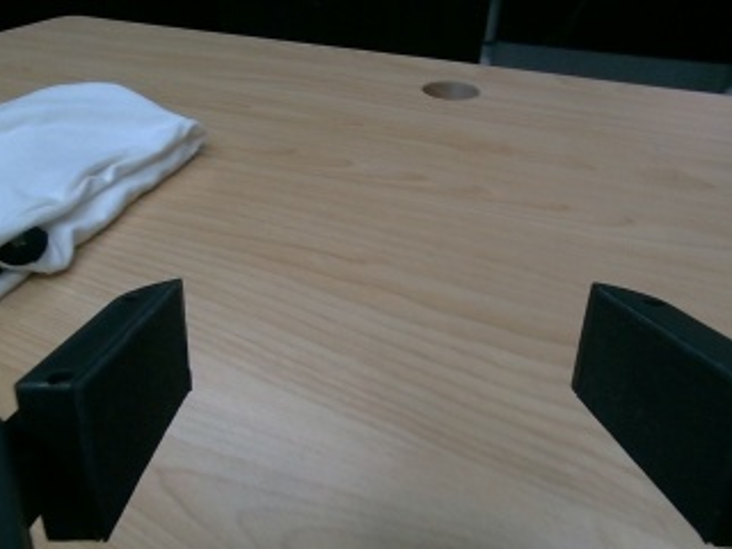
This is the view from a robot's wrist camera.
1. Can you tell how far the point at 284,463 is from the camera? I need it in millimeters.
I'd say 159 mm.
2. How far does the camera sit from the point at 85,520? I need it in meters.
Estimated at 0.06 m.
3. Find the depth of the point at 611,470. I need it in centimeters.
16 cm, roughly.
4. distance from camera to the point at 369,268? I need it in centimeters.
It's roughly 24 cm from the lens.
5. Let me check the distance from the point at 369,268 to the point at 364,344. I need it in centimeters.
~5 cm
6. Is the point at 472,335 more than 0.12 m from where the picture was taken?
Yes
